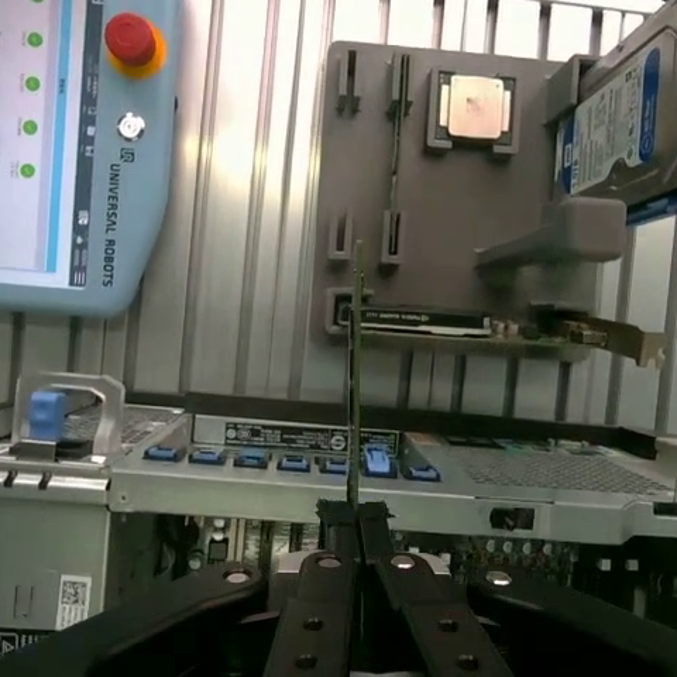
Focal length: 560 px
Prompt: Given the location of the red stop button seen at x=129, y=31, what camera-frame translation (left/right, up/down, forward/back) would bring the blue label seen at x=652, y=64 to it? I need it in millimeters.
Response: 293 mm to the left, then 42 mm up, then 44 mm forward

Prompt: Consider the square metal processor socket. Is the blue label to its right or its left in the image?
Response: right

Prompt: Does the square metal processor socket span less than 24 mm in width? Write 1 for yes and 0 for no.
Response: 0

